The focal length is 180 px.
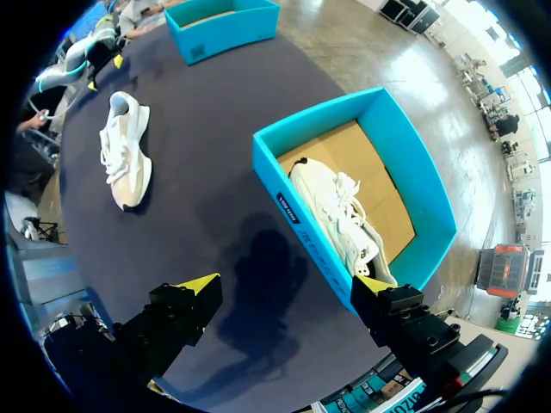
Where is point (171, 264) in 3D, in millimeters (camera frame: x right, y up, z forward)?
(-241, -110, 309)

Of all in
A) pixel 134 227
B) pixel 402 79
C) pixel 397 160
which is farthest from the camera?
pixel 402 79

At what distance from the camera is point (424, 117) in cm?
155.6

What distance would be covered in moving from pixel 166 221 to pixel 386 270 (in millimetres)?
442

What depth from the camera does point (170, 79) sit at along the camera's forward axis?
1.080 ft

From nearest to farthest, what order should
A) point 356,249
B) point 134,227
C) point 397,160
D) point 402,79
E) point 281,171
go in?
point 281,171 → point 356,249 → point 134,227 → point 397,160 → point 402,79

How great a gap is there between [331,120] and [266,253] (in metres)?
0.290

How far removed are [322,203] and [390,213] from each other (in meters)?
0.228

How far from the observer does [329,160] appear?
37.9 centimetres

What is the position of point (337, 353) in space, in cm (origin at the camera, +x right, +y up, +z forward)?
(13.1, -37.1, 35.4)

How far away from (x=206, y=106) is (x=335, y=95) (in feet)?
1.095

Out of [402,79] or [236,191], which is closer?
[236,191]

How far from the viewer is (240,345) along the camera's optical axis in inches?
12.54

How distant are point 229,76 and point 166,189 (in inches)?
12.94

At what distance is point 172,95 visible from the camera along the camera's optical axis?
0.330 m

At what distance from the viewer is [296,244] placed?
35.7cm

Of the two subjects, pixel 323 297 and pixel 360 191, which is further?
pixel 360 191

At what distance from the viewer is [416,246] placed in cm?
37.1

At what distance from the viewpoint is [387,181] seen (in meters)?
0.403

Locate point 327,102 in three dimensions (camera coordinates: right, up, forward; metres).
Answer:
(0.062, 0.169, 0.241)

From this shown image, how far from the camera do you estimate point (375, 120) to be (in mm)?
346

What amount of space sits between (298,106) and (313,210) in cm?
26.8

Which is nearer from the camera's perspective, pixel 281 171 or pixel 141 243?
pixel 281 171
